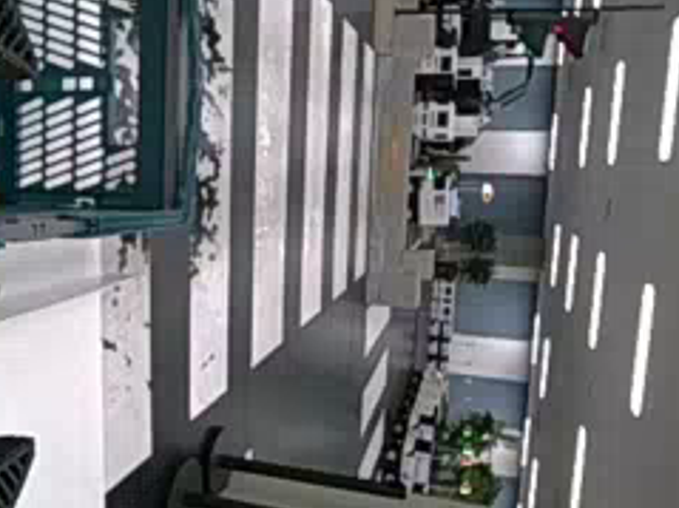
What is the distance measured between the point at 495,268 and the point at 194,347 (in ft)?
43.044

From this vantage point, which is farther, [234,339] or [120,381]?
[234,339]

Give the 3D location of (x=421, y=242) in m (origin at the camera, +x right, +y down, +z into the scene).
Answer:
(1.264, -0.179, 9.993)

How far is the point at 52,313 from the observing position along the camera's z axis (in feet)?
1.707

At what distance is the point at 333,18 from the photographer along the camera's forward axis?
447.2cm

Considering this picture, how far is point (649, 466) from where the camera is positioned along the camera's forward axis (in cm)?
559.8

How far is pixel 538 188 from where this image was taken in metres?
14.603

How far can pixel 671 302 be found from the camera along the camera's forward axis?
5456 mm

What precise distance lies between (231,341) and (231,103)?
1.137 metres

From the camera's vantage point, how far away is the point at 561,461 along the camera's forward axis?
968.4 cm

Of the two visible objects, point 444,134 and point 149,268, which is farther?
point 444,134

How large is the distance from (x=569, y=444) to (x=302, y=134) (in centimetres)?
724.0

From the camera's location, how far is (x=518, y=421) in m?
15.069

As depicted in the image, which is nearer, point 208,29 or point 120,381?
point 120,381

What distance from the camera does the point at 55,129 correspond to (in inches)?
16.97

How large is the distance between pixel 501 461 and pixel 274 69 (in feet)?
41.980

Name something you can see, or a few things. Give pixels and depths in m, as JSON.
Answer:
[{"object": "crate", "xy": [78, 222], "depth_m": 0.307}]

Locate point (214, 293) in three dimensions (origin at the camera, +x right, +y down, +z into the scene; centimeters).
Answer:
(-56.7, 17.9, 272.9)
